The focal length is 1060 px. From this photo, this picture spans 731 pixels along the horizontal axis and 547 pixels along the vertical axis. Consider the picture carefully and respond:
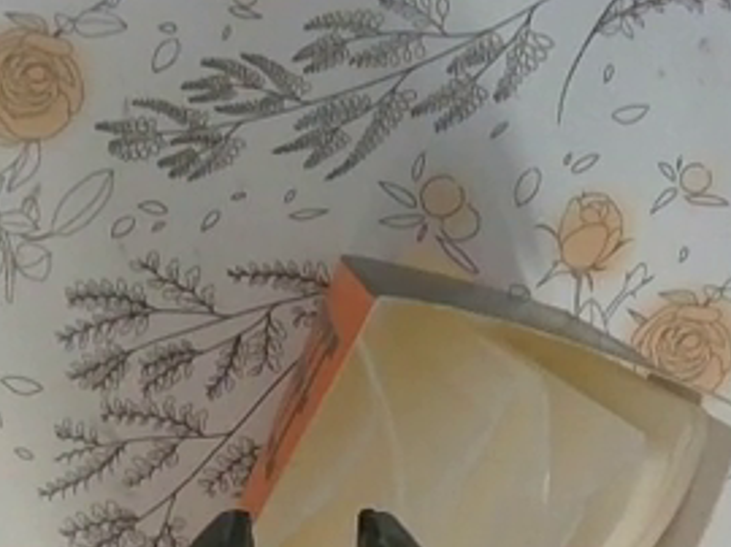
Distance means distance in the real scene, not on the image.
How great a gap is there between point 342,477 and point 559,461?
0.033 m

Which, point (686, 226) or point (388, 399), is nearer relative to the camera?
point (388, 399)

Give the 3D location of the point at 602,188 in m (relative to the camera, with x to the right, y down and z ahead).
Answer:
(0.059, -0.021, 0.271)

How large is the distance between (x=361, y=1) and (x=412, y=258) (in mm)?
63

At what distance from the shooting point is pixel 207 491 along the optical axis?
266mm

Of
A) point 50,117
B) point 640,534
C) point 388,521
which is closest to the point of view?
point 388,521

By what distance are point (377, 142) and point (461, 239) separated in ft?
0.104

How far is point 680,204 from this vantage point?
0.274 metres

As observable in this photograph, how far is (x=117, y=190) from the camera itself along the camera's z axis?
0.260 meters

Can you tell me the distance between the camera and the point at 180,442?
0.265 m

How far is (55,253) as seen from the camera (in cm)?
25.9

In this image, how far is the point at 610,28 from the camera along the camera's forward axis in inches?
10.59

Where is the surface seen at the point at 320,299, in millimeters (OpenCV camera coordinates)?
(-11, 7, 266)

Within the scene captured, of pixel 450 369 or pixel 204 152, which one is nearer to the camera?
pixel 450 369

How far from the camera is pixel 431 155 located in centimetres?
26.7

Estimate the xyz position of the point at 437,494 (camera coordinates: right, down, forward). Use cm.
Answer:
(1.1, 3.4, 16.1)

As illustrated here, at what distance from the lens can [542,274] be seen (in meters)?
0.271

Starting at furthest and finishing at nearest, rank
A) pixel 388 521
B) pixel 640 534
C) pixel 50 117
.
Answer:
pixel 50 117 > pixel 640 534 > pixel 388 521

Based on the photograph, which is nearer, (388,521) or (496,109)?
(388,521)

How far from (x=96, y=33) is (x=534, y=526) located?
163mm

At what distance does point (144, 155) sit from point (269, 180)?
0.031 meters

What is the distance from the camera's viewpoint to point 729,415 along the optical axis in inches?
10.96

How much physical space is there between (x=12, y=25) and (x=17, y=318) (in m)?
0.069
